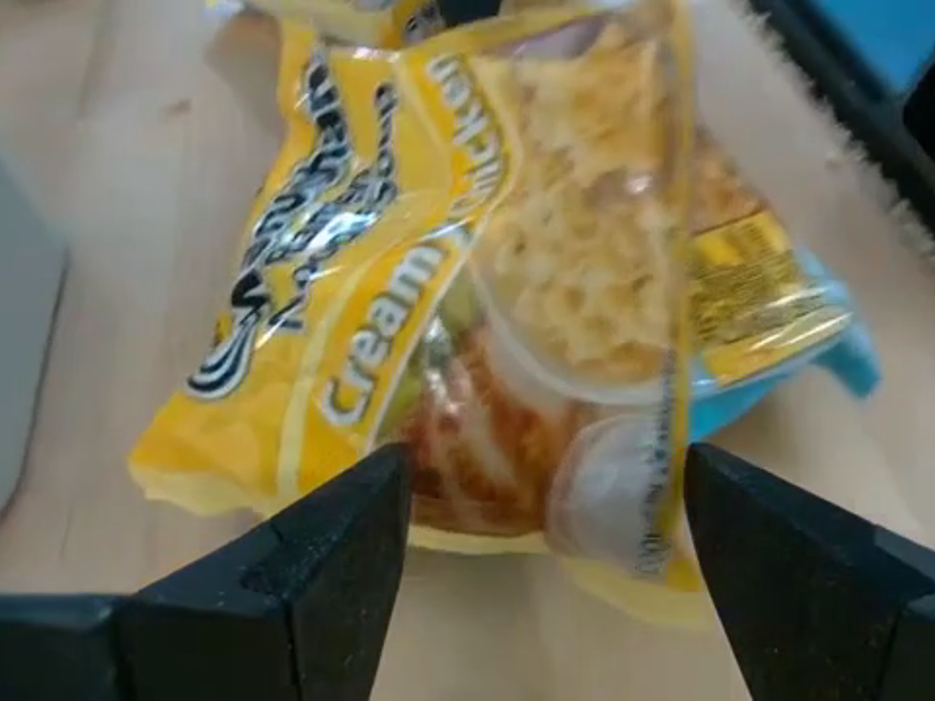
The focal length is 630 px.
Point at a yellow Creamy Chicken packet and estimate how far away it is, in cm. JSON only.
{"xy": [452, 320], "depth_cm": 10.9}
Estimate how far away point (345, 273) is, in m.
0.117
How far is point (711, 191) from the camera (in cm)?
16.1
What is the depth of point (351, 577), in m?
0.075
